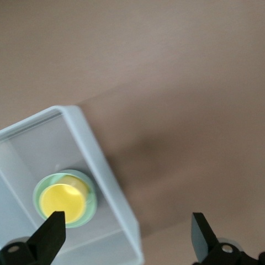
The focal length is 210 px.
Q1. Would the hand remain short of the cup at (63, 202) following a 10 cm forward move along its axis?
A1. yes

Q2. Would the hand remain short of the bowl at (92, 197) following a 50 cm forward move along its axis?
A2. no

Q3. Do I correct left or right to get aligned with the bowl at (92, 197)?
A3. Looks like left.

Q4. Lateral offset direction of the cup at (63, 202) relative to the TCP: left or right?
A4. Confirmed: left.

